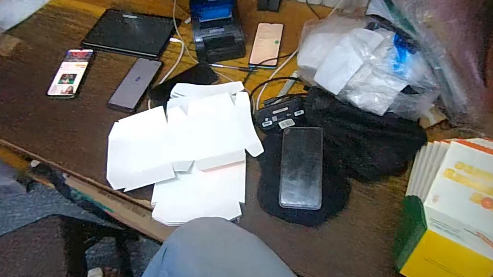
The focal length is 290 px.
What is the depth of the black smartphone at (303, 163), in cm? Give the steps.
Edge pixels: (302, 126), (301, 209)
Actual size across the line of sight ≈ 16.1 cm
Size in pixels = √((302 − 301)² + (209 − 126)²) = 83 px
Depth = focal length × actual size / size in pixels = 290 × 16.1 / 83 = 56.3 cm
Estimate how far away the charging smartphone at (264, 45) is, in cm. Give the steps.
Edge pixels: (270, 23), (262, 67)
Actual size across the line of sight ≈ 12.0 cm
Size in pixels = √((270 − 262)² + (67 − 23)²) = 45 px
Depth = focal length × actual size / size in pixels = 290 × 12.0 / 45 = 77.3 cm
